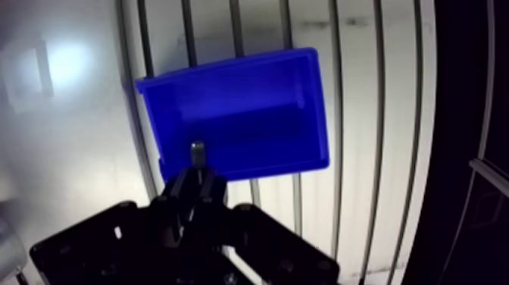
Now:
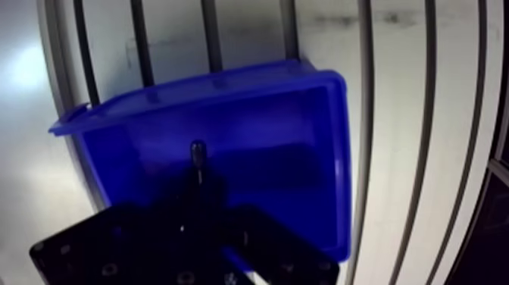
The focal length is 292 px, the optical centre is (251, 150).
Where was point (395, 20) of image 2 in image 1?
[354, 23]
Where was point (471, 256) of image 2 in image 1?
[461, 254]
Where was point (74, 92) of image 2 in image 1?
[133, 70]
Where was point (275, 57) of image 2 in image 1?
[277, 48]
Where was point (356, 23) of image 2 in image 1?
[328, 25]
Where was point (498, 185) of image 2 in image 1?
[484, 183]
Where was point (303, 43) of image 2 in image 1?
[295, 39]
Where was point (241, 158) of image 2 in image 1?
[255, 115]
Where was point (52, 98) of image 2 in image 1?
[118, 74]
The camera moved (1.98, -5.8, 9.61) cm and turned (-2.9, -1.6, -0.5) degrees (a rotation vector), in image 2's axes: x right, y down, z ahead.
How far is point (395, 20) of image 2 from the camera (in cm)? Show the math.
Same point in image 1: (354, 23)
Lens distortion: too large to triangulate
Estimated depth ≈ 15.9 cm
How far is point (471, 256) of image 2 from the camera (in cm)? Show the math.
Same point in image 1: (461, 254)
Lens distortion: too large to triangulate
Estimated depth ≈ 146.1 cm
